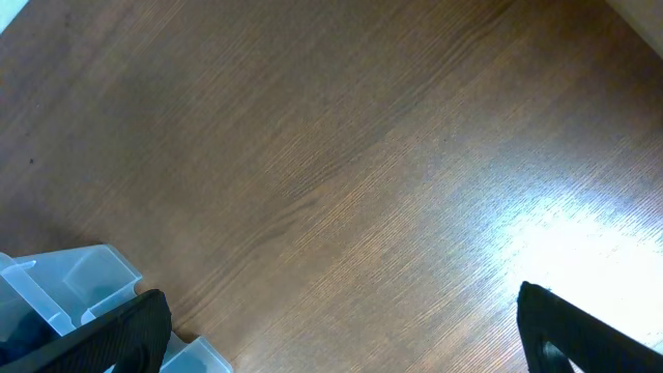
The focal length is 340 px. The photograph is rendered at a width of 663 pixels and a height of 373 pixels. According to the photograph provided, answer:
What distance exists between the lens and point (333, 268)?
0.397m

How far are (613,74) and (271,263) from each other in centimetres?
43.7

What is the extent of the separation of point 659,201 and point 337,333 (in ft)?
1.266

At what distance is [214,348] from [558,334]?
1.403 feet

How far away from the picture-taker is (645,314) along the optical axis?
0.369 metres

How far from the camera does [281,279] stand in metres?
0.403

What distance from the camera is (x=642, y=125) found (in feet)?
1.186

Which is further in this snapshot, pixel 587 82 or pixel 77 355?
pixel 587 82

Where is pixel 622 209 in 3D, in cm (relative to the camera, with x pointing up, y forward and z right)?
(-2.7, 36.6, 32.3)

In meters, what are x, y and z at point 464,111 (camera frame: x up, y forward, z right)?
(0.083, 0.377, 0.153)

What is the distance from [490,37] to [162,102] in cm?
39.0

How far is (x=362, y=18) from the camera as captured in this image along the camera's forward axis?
38.3cm

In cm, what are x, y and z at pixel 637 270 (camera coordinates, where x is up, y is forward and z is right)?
(-9.5, 36.8, 34.1)

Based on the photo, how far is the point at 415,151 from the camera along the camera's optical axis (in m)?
0.383

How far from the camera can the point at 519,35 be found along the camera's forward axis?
0.369 m

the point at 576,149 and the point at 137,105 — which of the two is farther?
the point at 137,105

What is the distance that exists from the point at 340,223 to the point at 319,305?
102 millimetres

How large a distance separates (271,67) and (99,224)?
0.291 meters

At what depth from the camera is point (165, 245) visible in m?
0.414

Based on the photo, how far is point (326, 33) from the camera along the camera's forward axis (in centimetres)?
38.7

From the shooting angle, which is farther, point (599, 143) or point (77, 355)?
point (599, 143)
